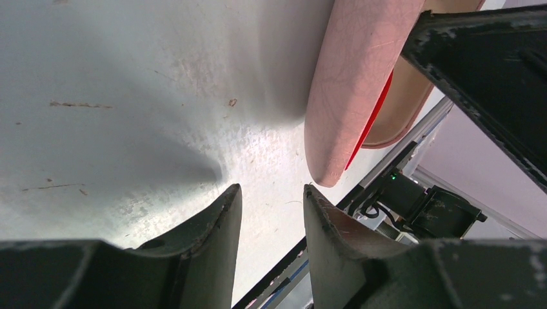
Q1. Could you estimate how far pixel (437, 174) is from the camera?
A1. 30.1 inches

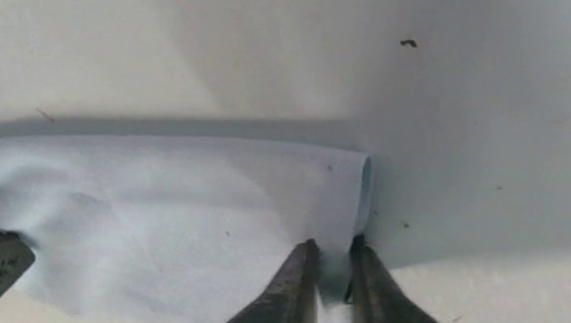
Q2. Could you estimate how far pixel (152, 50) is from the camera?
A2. 5.7 inches

